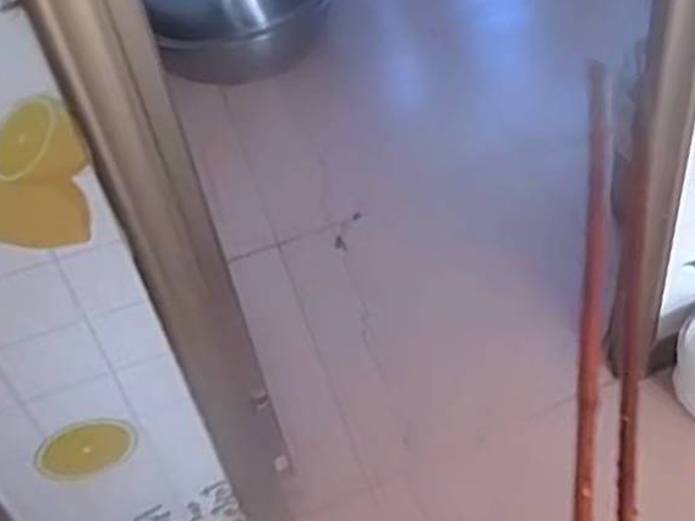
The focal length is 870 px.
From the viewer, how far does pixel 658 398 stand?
152.8 cm

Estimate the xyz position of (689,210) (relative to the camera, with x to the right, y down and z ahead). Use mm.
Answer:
(519, -74, 1255)

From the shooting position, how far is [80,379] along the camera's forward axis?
43.40 inches

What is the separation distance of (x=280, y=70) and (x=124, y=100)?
1.49 metres

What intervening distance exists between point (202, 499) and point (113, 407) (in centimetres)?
27.9

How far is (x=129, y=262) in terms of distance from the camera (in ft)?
3.25

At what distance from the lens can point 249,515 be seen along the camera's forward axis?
1471 mm

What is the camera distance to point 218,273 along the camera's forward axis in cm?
110.9

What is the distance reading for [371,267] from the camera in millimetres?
1867

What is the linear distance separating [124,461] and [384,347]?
0.64 meters

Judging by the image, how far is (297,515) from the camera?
150.1 cm

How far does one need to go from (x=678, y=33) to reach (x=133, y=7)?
62.0cm

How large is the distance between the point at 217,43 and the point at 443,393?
3.448 ft

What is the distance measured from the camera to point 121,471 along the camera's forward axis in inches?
49.37

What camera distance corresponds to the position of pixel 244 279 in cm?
186.8

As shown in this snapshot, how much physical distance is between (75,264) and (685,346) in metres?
0.96

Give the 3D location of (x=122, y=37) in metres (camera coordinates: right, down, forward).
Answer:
(-0.198, -0.207, 0.821)

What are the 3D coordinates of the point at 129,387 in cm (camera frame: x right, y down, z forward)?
(-25.0, 14.3, 114.0)
